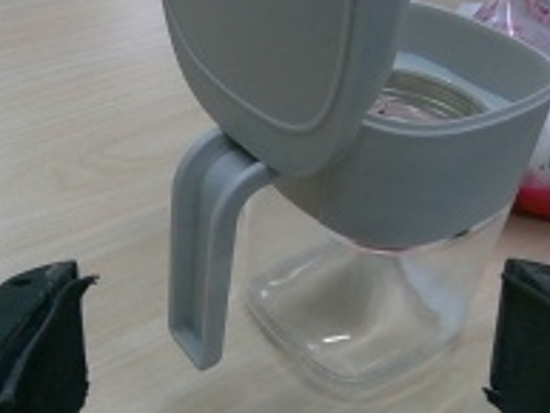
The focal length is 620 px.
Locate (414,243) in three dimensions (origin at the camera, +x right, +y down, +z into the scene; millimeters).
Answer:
(38, 10, 170)

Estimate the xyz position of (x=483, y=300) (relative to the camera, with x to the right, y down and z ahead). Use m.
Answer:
(0.084, 0.039, 0.254)

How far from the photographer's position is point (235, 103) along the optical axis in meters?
0.152

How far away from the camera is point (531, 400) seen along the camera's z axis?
0.091 m

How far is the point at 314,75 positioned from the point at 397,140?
0.036 m

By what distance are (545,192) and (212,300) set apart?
0.172 meters

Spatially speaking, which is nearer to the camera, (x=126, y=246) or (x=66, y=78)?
(x=126, y=246)

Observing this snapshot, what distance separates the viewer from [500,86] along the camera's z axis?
0.647ft

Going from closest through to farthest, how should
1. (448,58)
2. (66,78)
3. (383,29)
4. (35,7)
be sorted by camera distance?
(383,29) → (448,58) → (66,78) → (35,7)

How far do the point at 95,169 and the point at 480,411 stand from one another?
0.205 meters

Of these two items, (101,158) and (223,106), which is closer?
(223,106)

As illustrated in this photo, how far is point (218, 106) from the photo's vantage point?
16.0 centimetres

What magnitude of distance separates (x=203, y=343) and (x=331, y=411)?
2.20 inches

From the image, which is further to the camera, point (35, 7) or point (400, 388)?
point (35, 7)

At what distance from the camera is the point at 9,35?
42.2 centimetres

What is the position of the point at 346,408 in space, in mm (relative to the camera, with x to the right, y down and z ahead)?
(24, 68, 206)

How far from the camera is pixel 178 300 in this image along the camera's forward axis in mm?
182

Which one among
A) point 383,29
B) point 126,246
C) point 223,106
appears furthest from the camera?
point 126,246

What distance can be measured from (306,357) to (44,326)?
15.1 centimetres

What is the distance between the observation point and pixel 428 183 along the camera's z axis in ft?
0.523

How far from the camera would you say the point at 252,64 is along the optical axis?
140 millimetres

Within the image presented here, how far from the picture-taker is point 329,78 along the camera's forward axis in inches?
4.77

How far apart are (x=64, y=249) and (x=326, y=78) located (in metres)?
0.172
